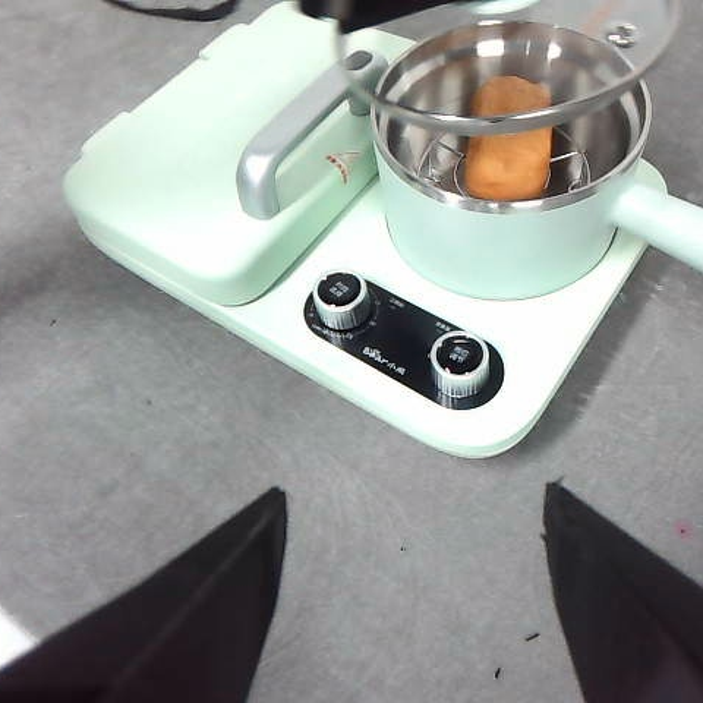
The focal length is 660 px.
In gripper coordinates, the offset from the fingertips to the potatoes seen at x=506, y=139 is 5.2 centimetres right, 4.8 centimetres up and 28.0 centimetres forward.
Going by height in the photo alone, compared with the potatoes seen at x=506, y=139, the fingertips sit lower.
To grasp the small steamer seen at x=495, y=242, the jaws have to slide right.
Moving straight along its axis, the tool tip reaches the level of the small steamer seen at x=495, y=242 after 25.5 centimetres.
